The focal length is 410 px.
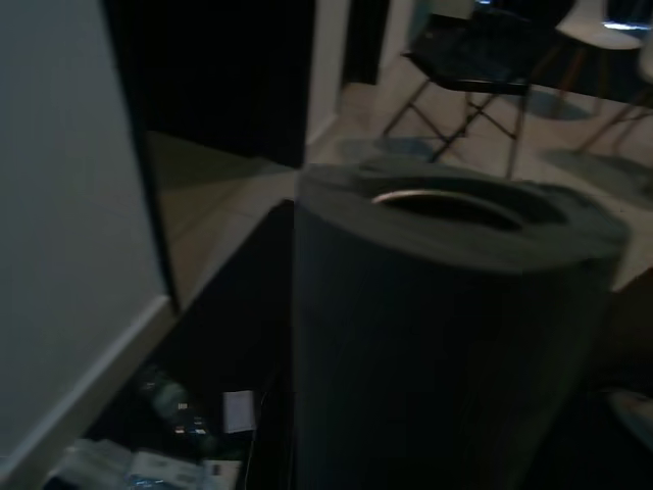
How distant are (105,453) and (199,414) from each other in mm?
152

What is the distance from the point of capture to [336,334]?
0.368ft

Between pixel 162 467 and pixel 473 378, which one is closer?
pixel 473 378

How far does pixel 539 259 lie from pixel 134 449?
76.7 cm

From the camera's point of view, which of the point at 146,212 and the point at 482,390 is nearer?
the point at 482,390

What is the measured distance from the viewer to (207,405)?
74.3 centimetres

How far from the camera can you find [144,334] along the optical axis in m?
0.799

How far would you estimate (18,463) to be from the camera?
609 mm

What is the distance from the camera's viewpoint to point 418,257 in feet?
0.318

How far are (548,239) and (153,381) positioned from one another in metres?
0.767

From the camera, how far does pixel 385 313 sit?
104mm

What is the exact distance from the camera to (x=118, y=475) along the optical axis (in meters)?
0.647

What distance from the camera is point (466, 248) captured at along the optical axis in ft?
0.330

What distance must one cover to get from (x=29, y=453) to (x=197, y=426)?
0.238m

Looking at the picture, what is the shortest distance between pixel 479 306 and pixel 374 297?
25mm

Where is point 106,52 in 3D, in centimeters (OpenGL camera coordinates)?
(-30.4, 26.3, -56.2)

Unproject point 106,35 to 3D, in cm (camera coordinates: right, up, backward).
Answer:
(-29.9, 28.2, -55.3)

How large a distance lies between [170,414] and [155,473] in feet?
0.283

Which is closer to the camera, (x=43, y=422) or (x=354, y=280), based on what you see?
(x=354, y=280)

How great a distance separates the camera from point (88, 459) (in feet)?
2.184

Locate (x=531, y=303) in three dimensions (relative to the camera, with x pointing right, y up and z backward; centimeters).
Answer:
(4.8, -1.4, -9.8)
